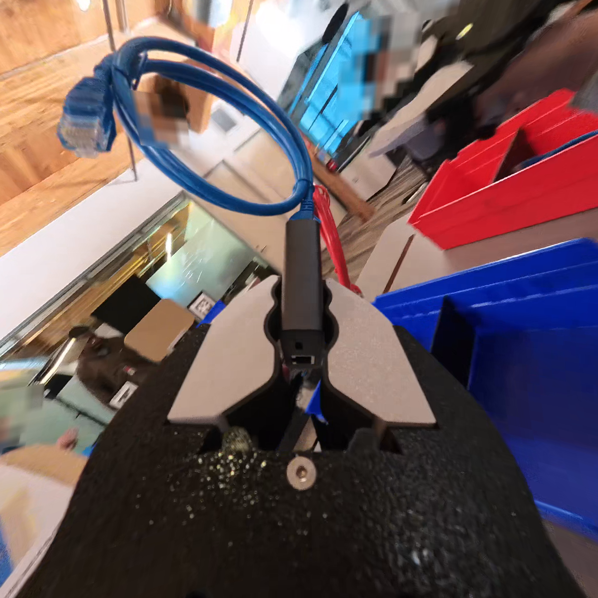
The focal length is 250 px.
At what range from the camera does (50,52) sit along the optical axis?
223.1 centimetres

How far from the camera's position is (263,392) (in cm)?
6.9

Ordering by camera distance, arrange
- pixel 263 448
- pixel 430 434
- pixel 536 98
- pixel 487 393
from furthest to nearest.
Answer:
pixel 263 448 → pixel 487 393 → pixel 536 98 → pixel 430 434

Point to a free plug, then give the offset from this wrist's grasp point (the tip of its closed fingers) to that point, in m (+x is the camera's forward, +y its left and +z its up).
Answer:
[84, 129], offset (-0.044, 0.086, 0.058)

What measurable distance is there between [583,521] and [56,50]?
3.926 m

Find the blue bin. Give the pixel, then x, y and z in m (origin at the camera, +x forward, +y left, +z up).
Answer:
(517, 323), at (0.298, -0.260, -0.029)

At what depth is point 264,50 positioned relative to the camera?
396.2 centimetres

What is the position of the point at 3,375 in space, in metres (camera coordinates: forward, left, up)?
(2.885, 3.400, -0.883)

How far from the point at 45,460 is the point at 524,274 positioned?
60.2 centimetres

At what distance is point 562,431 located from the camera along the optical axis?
219 mm

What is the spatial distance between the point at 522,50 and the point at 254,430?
32.4cm

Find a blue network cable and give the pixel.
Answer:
[226,106]

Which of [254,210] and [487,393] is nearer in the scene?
[254,210]

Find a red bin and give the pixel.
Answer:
(501, 181)

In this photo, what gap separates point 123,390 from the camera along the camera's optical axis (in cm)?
147.2

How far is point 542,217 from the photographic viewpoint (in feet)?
1.230

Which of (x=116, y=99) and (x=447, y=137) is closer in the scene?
(x=116, y=99)

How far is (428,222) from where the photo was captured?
48.5 centimetres

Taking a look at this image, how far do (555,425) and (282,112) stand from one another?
335 millimetres

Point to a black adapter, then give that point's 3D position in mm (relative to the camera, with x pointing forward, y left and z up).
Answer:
(302,291), at (102, -1, 3)

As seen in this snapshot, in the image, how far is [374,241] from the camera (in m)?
3.027

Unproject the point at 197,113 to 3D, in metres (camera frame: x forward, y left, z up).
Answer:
(3.873, 1.570, 2.858)
